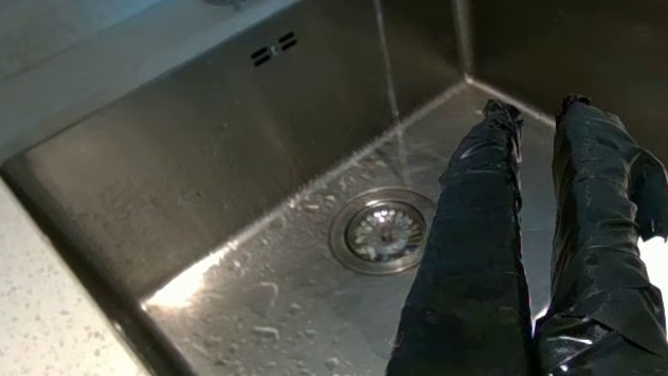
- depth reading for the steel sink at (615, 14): 60.5 centimetres
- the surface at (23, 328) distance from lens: 41.3 centimetres
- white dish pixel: Not found
